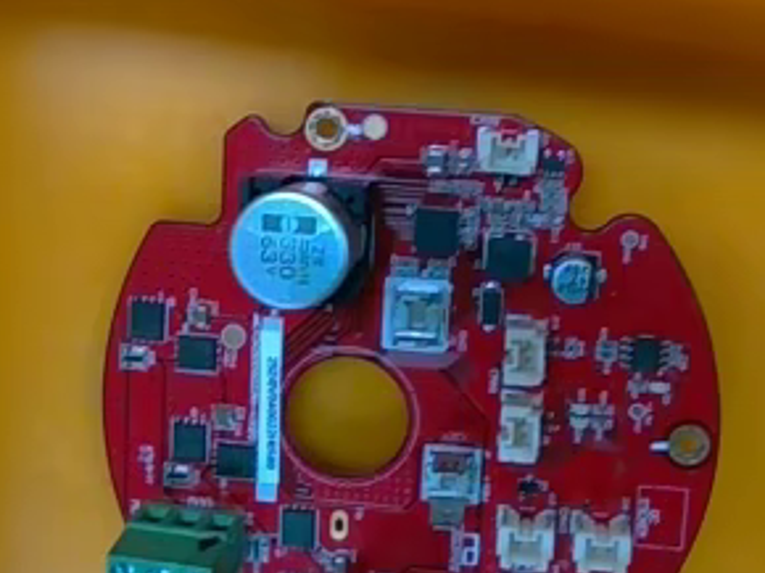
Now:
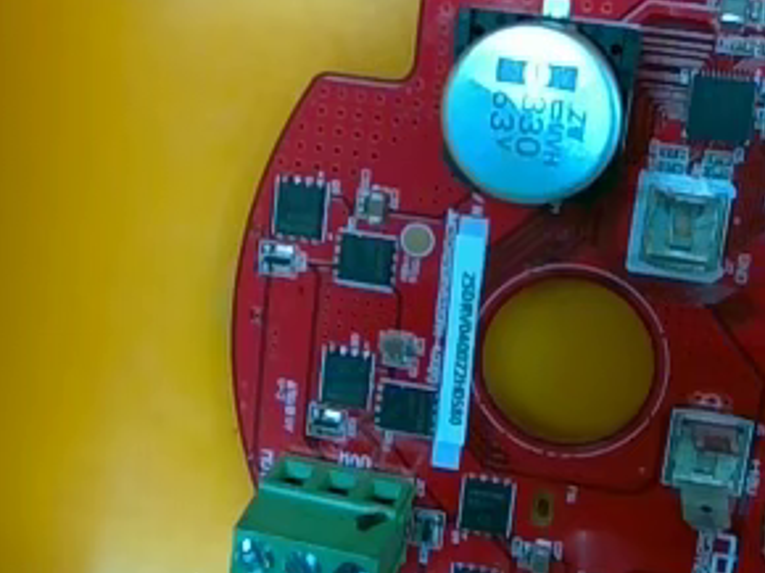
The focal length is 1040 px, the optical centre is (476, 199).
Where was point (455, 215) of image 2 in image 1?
[258, 317]
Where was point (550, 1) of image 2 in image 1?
[312, 163]
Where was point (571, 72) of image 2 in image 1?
[311, 221]
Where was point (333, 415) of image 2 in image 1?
[182, 469]
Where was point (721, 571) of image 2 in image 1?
[470, 560]
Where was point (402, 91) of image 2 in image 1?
[214, 231]
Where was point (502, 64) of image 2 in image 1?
[265, 218]
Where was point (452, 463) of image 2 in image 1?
[271, 498]
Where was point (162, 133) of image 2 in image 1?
[43, 270]
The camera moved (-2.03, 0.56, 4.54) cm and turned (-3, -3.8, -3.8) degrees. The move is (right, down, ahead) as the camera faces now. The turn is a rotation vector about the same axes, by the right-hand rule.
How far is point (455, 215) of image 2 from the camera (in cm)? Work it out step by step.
Match in image 1: (258, 317)
Lens distortion: small
With the camera's turn undone = (258, 317) rotated by (3, 3.8, 3.8) degrees = (324, 249)
Shift in x = 324 - 455 = -131 px
Pixels from centre = 324 - 476 = -152 px
Depth = (focal length × move right - pixels from centre × move ahead) / shift = (1040 × (-2.03) - (-152) × 4.54) / (-131) = (-2111.2 - (-690.08)) / (-131) = -1421.12 / (-131) = 10.8 cm
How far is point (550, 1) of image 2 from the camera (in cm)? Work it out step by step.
Match in image 1: (312, 163)
Lens distortion: small
With the camera's turn undone = (312, 163) rotated by (3, 3.8, 3.8) degrees = (386, 100)
Shift in x = 386 - 550 = -164 px
Pixels from centre = 386 - 476 = -90 px
Depth = (focal length × move right - pixels from centre × move ahead) / shift = (1040 × (-2.03) - (-90) × 4.54) / (-164) = (-2111.2 - (-408.6)) / (-164) = -1702.6 / (-164) = 10.4 cm
